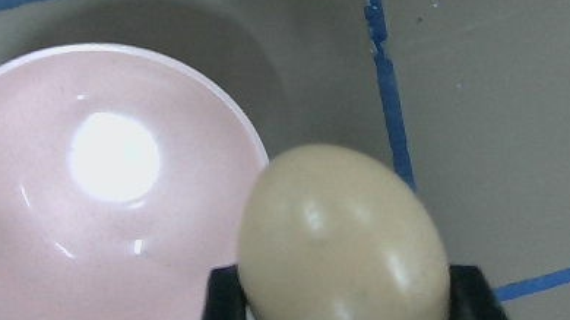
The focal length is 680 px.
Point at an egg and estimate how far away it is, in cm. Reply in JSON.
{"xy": [344, 278], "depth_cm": 14.7}
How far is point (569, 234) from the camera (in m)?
0.40
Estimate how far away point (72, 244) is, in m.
0.34
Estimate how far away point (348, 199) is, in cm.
15.6
